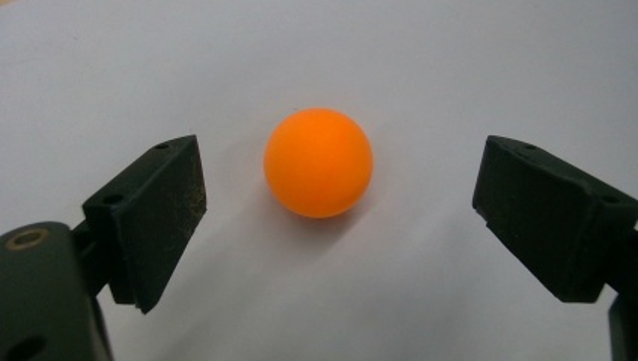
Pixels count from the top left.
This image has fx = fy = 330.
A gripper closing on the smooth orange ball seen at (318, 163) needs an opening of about 0.04 m.
